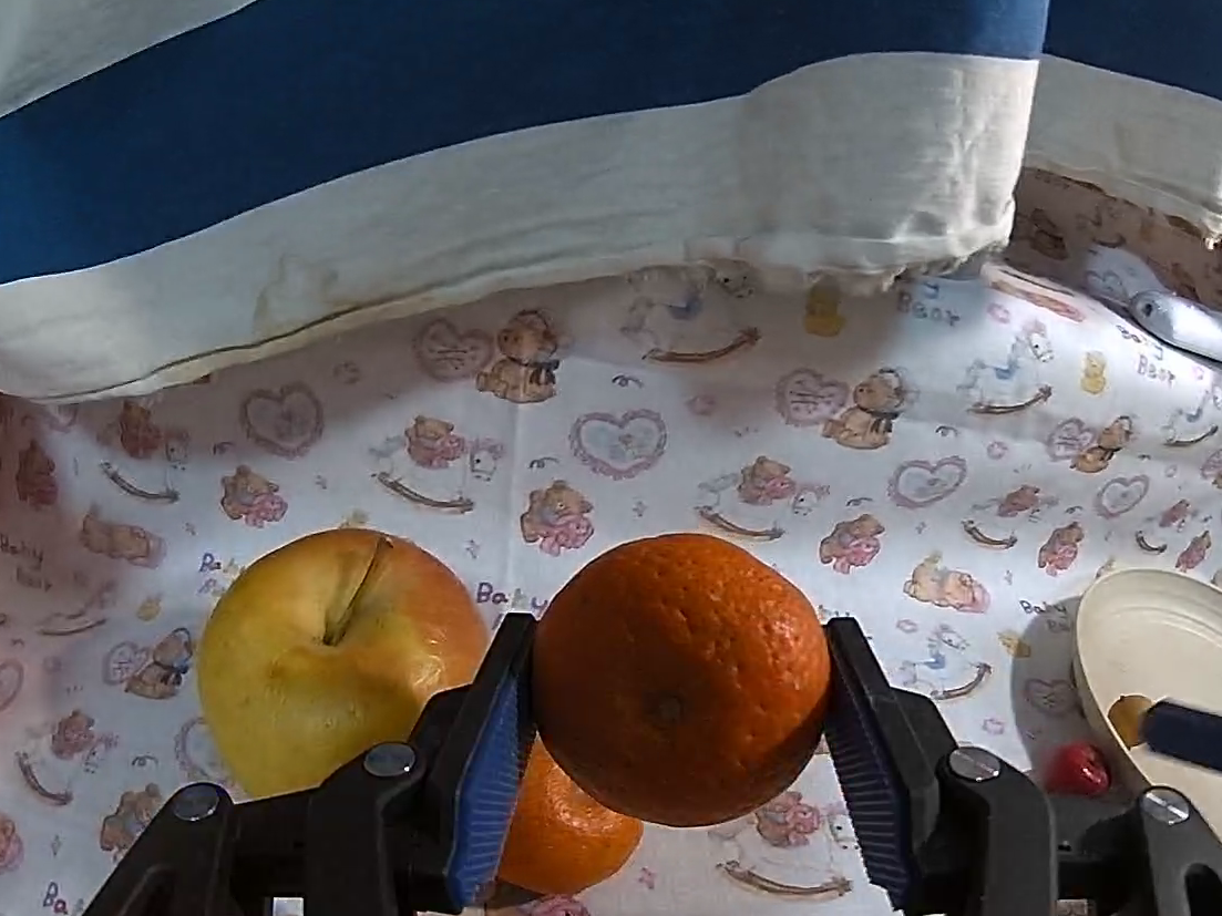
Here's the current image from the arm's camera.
Ignore everything else; how wide is the orange at (x=679, y=662)? Reply in plain English. I'd estimate 46 millimeters.
